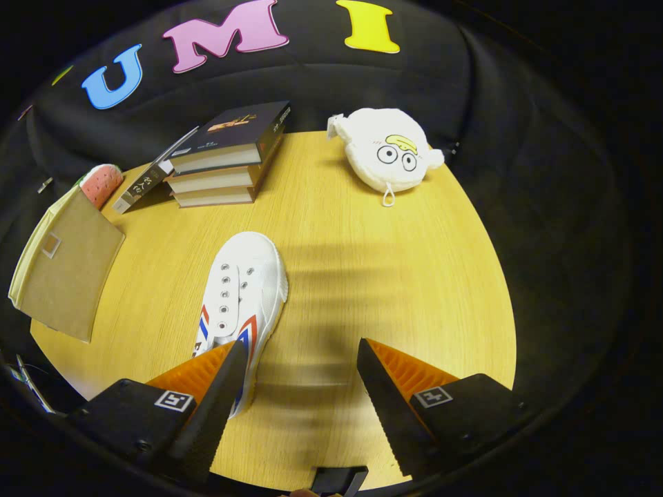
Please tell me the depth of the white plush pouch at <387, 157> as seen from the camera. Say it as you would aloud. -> three hundred five millimetres
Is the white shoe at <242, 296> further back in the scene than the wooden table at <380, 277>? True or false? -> false
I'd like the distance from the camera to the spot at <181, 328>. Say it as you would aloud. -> two hundred twenty-seven millimetres
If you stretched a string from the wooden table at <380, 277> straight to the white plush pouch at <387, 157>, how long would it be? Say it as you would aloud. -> one hundred ninety-eight millimetres
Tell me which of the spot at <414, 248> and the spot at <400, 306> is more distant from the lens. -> the spot at <414, 248>
